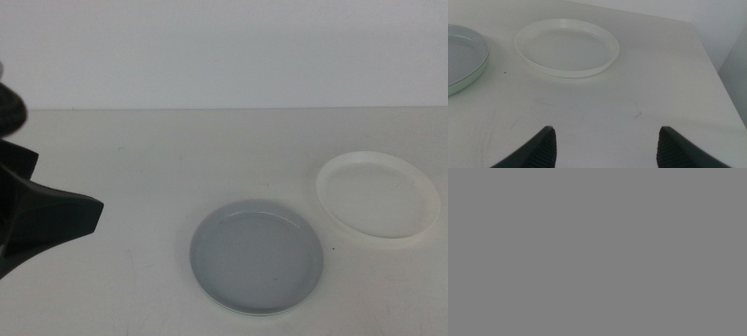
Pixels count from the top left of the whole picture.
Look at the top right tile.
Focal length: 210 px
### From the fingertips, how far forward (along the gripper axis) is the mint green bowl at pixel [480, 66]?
20.4 cm

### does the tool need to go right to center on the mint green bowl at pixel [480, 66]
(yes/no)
no

